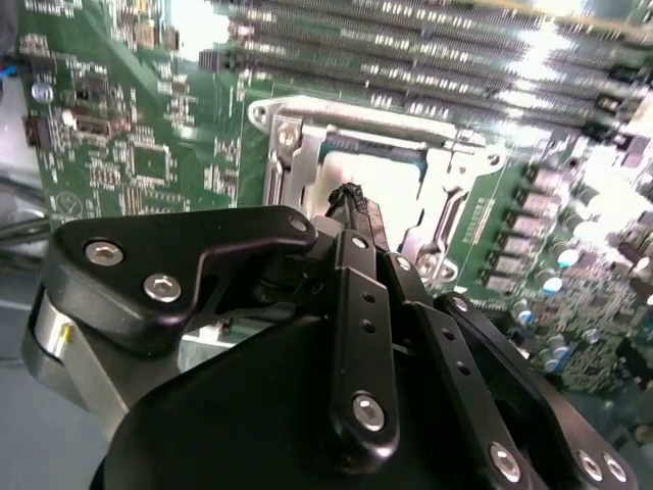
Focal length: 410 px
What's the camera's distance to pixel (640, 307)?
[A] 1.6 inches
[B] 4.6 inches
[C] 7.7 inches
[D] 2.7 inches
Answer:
C
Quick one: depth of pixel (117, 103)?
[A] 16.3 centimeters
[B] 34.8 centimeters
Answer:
A
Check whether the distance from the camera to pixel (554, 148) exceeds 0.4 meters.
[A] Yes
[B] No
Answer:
B
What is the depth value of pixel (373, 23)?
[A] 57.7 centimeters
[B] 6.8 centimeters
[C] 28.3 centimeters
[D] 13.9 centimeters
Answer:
D
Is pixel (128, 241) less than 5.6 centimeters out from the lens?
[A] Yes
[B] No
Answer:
B
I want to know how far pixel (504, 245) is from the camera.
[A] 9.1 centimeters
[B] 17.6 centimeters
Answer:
B
